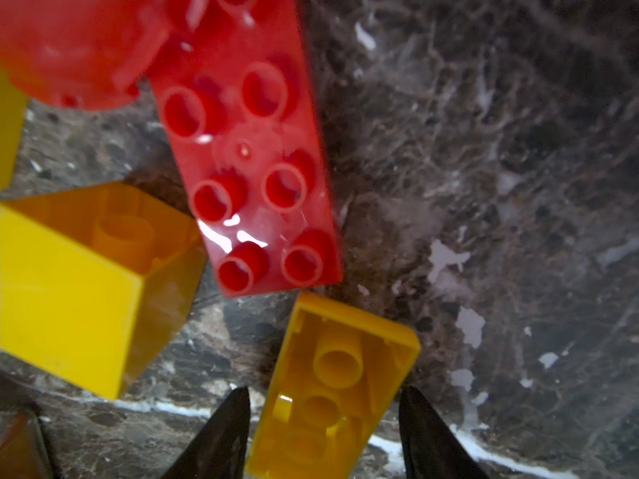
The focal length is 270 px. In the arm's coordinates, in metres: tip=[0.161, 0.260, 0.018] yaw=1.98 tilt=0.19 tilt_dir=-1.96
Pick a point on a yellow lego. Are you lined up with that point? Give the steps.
Yellow lego: at (100, 255)
Going straight down, the gripper lands at: (322, 384)
Gap right in the picture: about -0.042 m
Gap up in the picture: about 0.060 m
Picture right, in the arm's axes = (cos(yaw), sin(yaw)) = (cos(1.98), sin(1.98)) = (-0.398, 0.917)
Picture up, in the arm's axes = (-sin(yaw), cos(yaw)) = (-0.917, -0.398)
Move = gap right * picture right + gap up * picture up = -0.042 * (-0.398, 0.917) + 0.060 * (-0.917, -0.398) = (-0.038, -0.062) m
Goal = tip + move = (0.161, 0.260) + (-0.038, -0.062) = (0.123, 0.198) m
Distance to move = sqrt((-0.038)^2 + (-0.062)^2) = 0.073 m
Lined up (within 0.02 m)? 0.073 >= 0.02, so no
